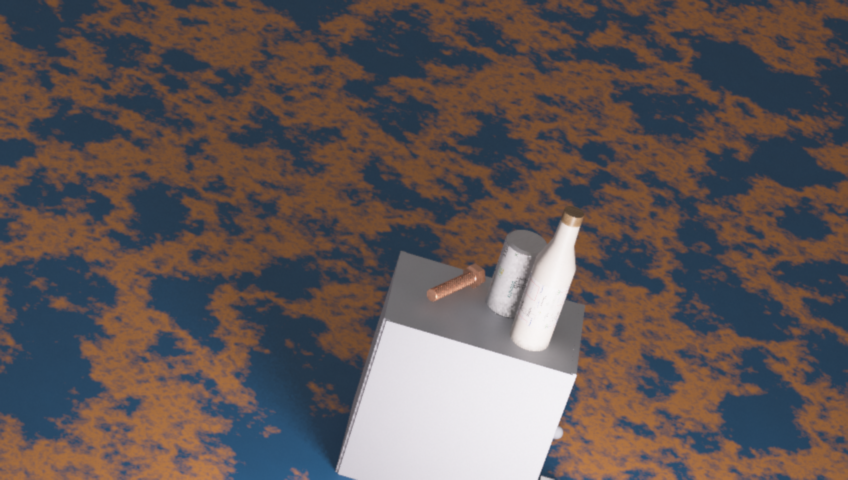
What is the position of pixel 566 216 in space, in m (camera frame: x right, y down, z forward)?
(0.204, -0.034, 3.560)

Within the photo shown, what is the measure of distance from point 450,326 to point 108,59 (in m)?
1.226

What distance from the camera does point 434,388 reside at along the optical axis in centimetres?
368.5

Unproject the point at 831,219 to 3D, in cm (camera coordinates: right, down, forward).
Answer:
(79.1, -4.0, 483.4)

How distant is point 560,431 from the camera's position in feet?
13.116

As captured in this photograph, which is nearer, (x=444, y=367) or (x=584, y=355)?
(x=444, y=367)

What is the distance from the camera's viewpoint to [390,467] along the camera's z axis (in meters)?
3.771

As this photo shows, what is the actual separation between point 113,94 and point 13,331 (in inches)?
30.28

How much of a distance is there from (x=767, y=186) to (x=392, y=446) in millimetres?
1398

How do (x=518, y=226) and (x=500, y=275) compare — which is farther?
(x=518, y=226)

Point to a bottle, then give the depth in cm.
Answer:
[547,285], 360.4 cm

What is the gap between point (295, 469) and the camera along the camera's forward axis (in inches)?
148.50

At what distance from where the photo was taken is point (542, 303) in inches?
142.54

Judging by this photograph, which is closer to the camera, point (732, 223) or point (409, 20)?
point (732, 223)

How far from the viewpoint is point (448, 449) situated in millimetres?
3740

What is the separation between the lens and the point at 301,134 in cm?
457.5

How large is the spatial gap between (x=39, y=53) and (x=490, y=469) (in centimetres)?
133.7

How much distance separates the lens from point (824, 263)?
4.689 metres
